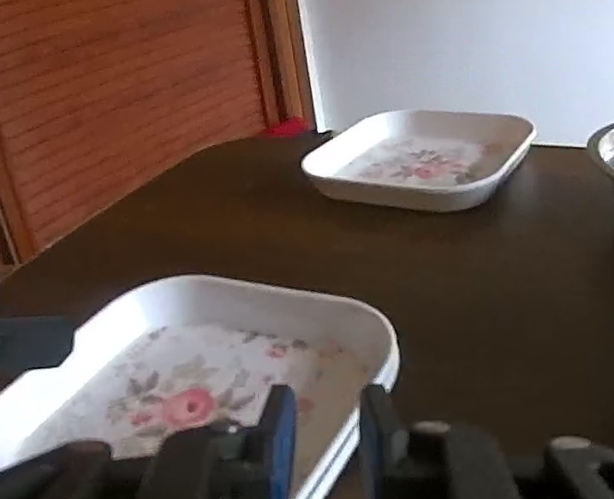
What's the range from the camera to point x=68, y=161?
0.983m
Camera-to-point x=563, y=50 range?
1.917m
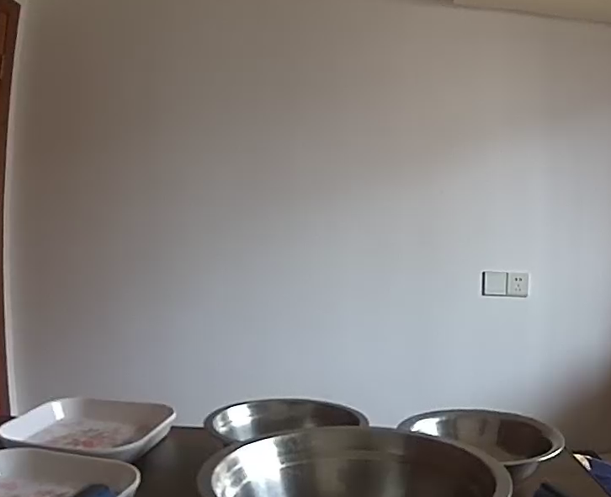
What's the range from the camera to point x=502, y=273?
2.171m
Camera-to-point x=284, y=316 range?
2.261m
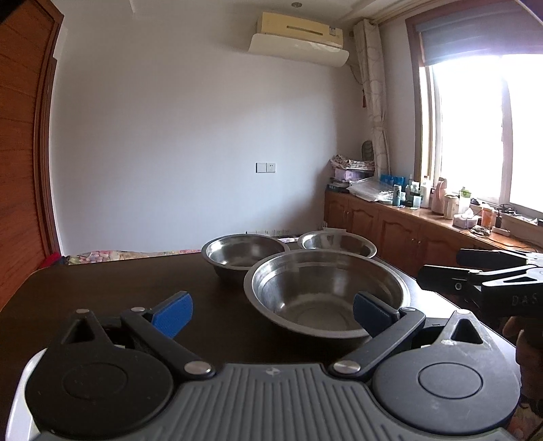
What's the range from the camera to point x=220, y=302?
0.316m
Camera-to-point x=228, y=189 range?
2.077m
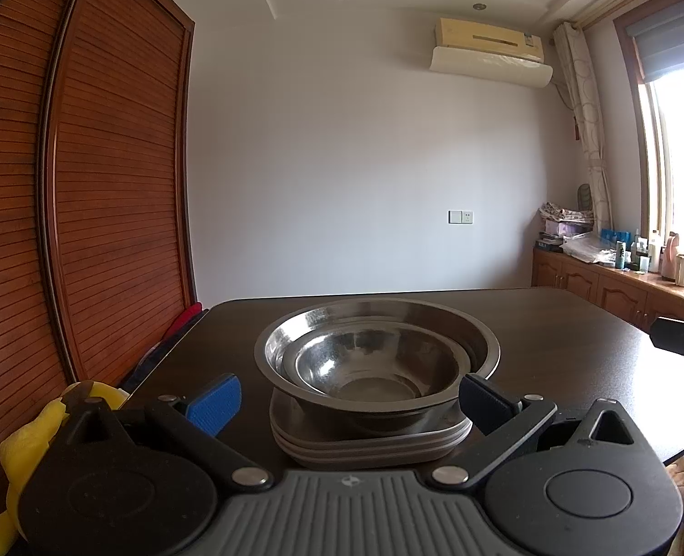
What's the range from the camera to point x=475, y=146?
2.066m
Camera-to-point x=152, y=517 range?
0.041m
